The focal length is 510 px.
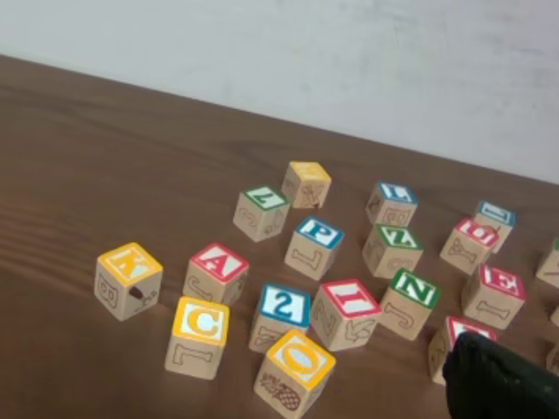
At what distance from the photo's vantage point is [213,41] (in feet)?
1.883

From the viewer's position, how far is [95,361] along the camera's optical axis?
0.277 meters

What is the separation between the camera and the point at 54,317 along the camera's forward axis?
29.1cm

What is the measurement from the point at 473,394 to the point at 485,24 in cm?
54.9

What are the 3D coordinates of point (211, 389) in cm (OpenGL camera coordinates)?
(-3.8, -9.9, -28.6)

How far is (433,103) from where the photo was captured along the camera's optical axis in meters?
0.611

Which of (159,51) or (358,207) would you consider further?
(159,51)

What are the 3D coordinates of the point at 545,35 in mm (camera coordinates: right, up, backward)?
(272, 182, -570)

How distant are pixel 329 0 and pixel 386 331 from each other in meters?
0.356

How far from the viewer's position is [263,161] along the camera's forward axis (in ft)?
1.704

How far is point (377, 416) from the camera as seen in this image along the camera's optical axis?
1.004 ft

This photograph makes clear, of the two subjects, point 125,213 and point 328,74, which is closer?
point 125,213

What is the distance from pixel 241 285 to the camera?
1.124ft

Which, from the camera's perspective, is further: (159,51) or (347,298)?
(159,51)

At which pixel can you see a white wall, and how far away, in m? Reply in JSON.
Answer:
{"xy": [320, 7], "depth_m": 0.554}

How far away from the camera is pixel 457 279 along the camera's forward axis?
1.448 feet

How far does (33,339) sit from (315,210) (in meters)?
0.268

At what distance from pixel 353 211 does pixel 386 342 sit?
15.4cm
